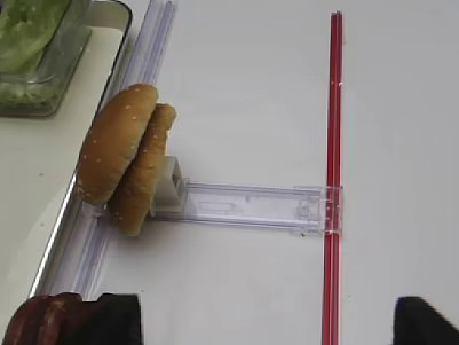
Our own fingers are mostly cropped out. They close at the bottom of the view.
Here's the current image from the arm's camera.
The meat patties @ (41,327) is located 8.3 inches from the end effector's fingertips.
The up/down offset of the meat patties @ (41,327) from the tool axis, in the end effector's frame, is 4.0 inches down.
